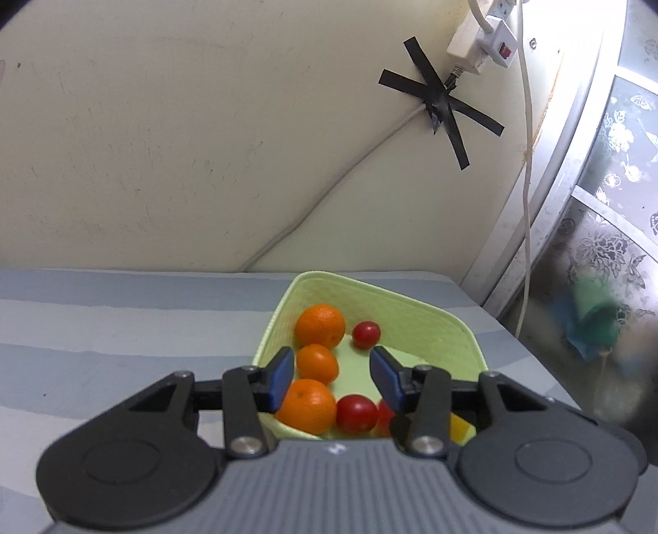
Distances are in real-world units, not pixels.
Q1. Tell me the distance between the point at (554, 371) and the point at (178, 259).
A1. 0.639m

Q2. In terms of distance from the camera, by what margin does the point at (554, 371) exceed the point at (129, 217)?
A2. 0.205m

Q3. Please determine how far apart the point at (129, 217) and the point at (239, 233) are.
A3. 0.125m

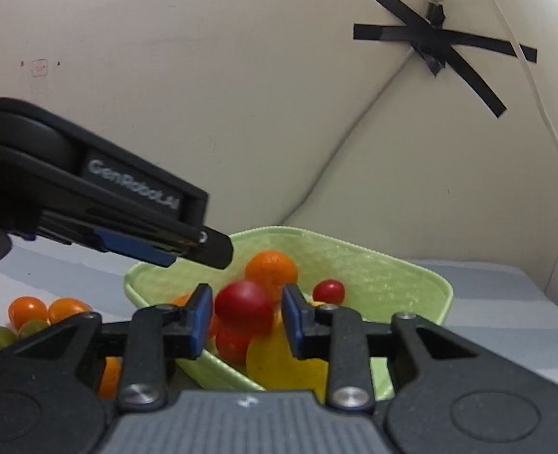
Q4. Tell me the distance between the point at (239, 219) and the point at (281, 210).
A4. 0.052m

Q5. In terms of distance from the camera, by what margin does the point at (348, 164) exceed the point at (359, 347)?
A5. 0.308m

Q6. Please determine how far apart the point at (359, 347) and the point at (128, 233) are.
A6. 0.083m

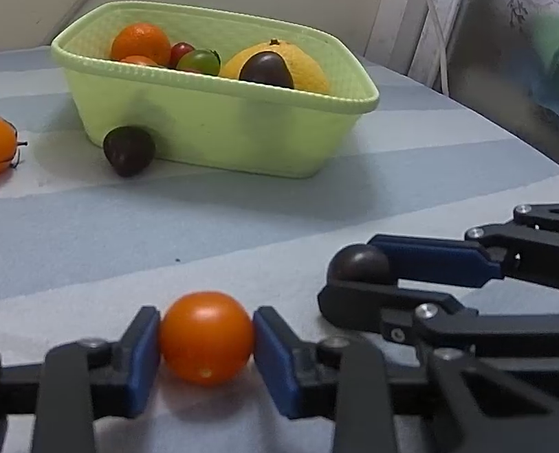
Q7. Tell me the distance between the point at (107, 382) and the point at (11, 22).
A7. 0.404m

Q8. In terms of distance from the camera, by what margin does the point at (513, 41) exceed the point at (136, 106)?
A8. 0.324m

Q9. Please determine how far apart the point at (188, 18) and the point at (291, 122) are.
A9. 0.174m

